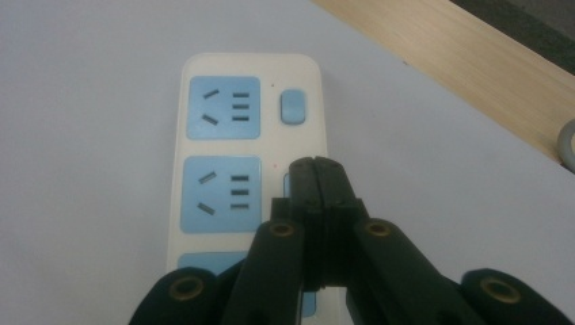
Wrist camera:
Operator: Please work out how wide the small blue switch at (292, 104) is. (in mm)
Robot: Around 12 mm
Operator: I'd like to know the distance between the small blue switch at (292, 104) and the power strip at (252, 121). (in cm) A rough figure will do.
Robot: Around 2 cm
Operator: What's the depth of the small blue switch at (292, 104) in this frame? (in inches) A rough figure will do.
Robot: Around 6 in
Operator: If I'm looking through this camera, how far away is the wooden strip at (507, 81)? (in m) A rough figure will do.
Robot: Around 0.23 m
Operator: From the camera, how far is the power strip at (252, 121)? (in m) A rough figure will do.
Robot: Around 0.14 m
